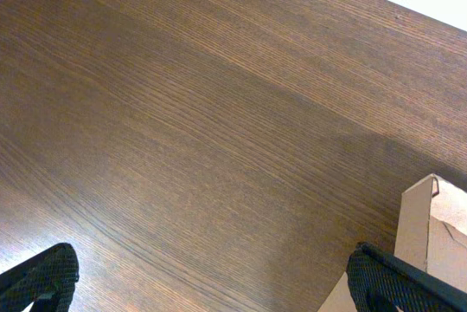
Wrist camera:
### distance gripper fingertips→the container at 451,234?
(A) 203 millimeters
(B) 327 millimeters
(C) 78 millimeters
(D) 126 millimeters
(B)

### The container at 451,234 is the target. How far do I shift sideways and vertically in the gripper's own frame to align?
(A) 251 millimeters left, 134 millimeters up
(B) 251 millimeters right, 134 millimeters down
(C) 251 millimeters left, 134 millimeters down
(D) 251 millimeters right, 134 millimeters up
(B)

